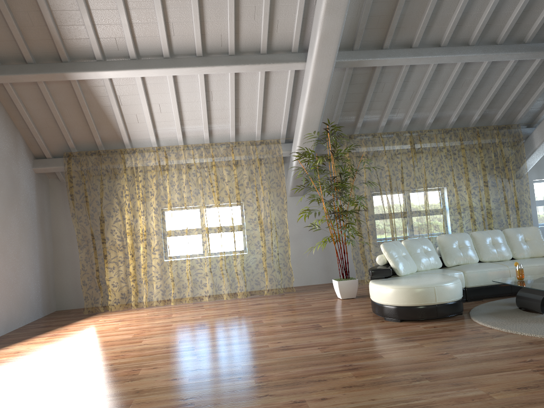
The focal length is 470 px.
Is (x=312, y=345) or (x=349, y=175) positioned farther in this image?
(x=349, y=175)

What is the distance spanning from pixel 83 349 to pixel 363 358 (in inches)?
114

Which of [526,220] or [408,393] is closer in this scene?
[408,393]

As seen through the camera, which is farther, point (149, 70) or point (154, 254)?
point (154, 254)

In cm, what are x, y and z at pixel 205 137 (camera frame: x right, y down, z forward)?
(-109, -109, 771)

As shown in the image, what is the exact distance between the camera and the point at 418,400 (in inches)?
105

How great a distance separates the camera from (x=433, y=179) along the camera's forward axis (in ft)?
40.7

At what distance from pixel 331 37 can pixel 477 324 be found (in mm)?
3536

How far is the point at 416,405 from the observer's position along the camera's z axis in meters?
2.60

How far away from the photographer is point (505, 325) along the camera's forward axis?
4.18 m

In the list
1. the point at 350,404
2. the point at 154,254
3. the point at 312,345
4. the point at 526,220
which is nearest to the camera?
the point at 350,404

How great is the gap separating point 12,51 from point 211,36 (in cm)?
247

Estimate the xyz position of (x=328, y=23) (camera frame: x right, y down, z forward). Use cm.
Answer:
(65, -208, 541)

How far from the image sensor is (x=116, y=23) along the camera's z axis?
225 inches

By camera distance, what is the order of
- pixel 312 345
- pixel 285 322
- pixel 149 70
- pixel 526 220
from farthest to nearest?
1. pixel 526 220
2. pixel 149 70
3. pixel 285 322
4. pixel 312 345

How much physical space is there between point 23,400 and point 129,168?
1341cm

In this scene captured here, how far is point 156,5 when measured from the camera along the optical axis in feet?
18.0

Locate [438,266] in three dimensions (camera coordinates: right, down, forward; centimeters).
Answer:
(210, 79, 596)

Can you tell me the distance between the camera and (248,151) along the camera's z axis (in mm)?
14464

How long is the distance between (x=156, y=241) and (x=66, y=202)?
7.13 meters

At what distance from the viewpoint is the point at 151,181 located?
15511mm

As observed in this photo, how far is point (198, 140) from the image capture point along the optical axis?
7.86 metres

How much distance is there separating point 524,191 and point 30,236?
12376 mm
